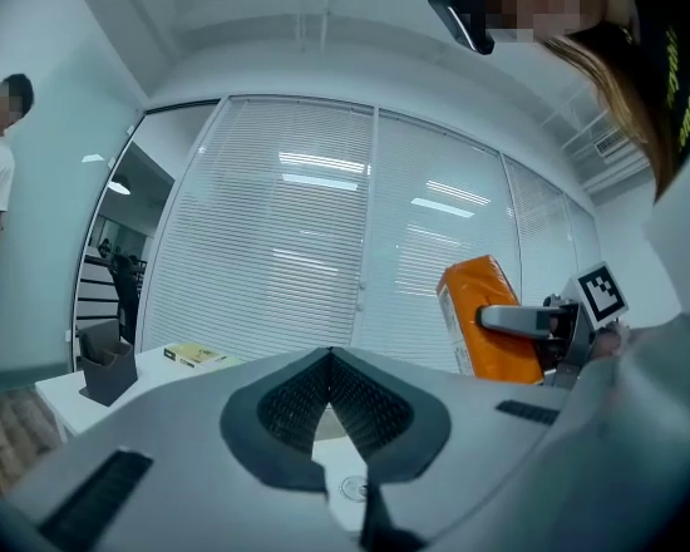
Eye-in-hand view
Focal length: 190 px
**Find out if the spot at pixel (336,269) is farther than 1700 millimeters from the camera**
No.

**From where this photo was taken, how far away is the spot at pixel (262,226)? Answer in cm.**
85.1 centimeters.

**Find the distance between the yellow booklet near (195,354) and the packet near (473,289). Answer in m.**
The distance is about 0.848 meters.

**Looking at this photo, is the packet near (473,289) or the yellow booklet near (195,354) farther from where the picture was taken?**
I think the yellow booklet.

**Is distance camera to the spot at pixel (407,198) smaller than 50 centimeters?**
No.

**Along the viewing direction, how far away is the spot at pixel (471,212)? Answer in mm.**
The depth is 1037 millimeters.

